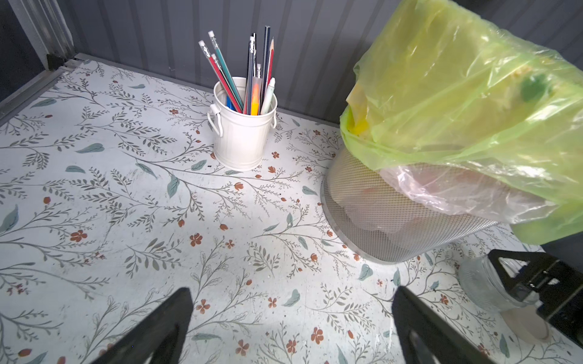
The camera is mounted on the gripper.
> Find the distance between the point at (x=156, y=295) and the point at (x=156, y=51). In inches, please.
They're about 18.2 inches apart.
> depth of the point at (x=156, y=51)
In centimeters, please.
The depth is 44.4 centimeters.
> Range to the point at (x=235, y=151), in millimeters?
331 millimeters.
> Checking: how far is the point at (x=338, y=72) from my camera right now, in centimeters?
The point at (x=338, y=72) sits about 49.2 centimeters away.
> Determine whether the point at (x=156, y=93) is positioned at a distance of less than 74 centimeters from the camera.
Yes
